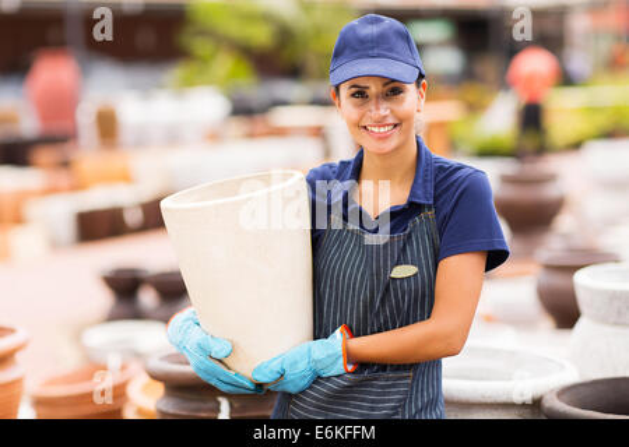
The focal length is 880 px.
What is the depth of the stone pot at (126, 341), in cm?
376.6
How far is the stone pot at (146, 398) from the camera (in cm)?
255.7
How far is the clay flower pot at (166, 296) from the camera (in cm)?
393.6
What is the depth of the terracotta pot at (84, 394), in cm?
252.3
